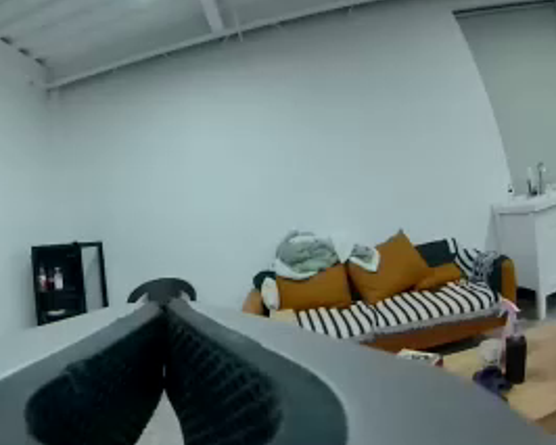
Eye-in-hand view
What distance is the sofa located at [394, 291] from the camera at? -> 237 centimetres
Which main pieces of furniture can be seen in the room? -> a sofa, a black cabinet, a white cabinet and a wooden table
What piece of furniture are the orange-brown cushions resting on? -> sofa
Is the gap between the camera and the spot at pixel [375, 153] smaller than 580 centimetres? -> Yes
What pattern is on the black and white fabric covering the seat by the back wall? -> stripes
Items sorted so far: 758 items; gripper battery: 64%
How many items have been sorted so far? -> 758 items
